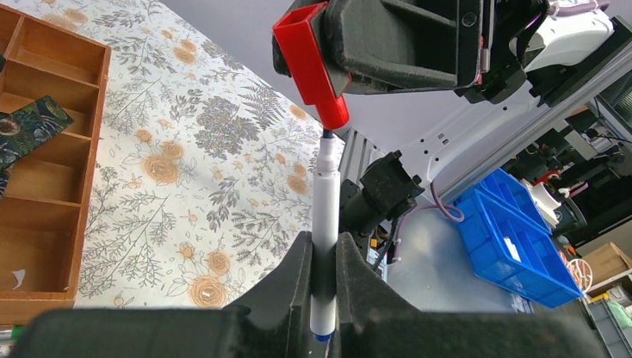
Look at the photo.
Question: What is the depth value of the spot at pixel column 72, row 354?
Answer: Roughly 0.031 meters from the viewpoint.

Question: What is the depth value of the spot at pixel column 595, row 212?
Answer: Roughly 4.048 meters from the viewpoint.

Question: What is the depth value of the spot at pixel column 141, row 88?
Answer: Roughly 0.546 meters from the viewpoint.

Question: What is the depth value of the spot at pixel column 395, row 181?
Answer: Roughly 0.535 meters from the viewpoint.

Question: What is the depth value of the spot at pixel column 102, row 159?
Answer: Roughly 0.433 meters from the viewpoint.

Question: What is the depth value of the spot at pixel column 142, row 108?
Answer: Roughly 0.522 meters from the viewpoint.

